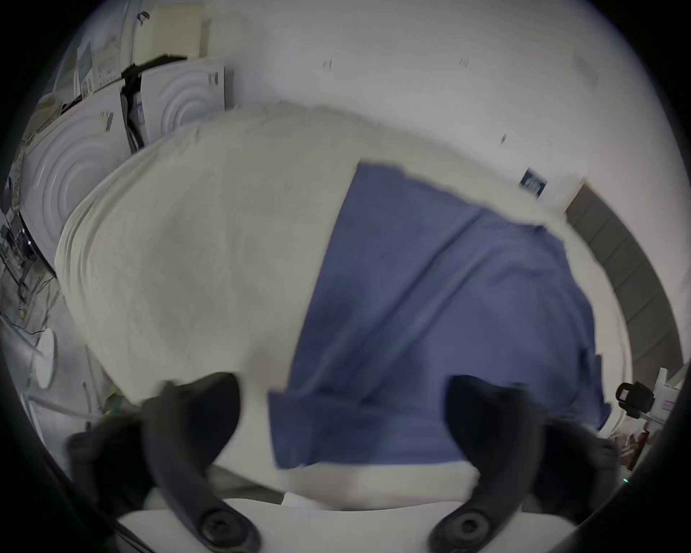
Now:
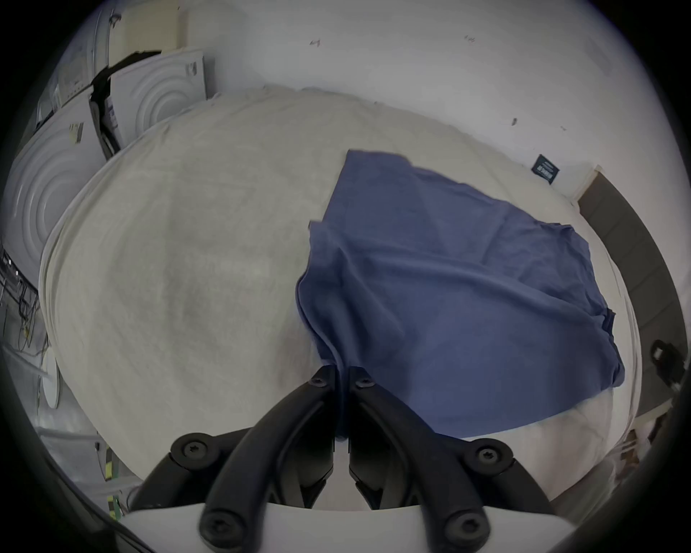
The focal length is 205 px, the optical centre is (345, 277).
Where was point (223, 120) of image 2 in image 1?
[251, 129]
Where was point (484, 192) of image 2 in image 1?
[464, 197]
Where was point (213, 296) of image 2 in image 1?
[267, 244]
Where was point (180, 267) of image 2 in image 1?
[238, 226]
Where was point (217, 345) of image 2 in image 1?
[271, 272]
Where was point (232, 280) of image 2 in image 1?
[281, 235]
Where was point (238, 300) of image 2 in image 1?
[286, 246]
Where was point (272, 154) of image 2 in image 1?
[300, 161]
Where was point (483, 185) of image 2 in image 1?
[464, 192]
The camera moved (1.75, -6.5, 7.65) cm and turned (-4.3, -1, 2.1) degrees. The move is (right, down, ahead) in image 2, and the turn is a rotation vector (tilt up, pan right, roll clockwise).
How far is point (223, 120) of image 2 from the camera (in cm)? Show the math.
Match in image 1: (251, 129)
Lens distortion: too large to triangulate
Depth: about 33.5 cm
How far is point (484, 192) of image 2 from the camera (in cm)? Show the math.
Match in image 1: (464, 197)
Lens distortion: too large to triangulate
Depth: about 28.8 cm
